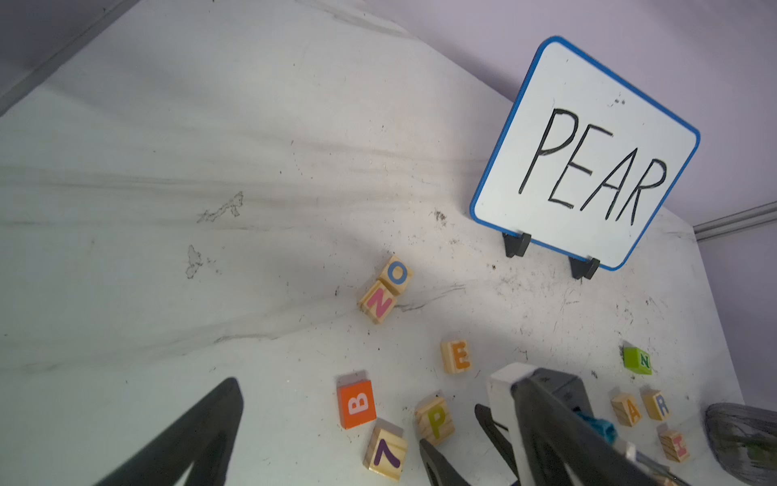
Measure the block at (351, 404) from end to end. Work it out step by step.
Real span ≈ 3.1 cm
Edge pixels: (338, 407), (374, 401)
Span in pixels = √((374 - 338)² + (407 - 401)²) = 36 px
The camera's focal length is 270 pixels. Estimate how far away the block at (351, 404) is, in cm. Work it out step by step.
Depth = focal length × real span / span in pixels = 270 × 3.1 / 36 = 23.2 cm
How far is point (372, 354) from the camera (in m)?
0.27
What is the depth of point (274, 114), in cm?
31.9
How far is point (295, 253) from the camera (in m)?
0.27
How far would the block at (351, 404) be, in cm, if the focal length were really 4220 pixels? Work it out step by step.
Depth = focal length × real span / span in pixels = 4220 × 3.1 / 36 = 363.4 cm
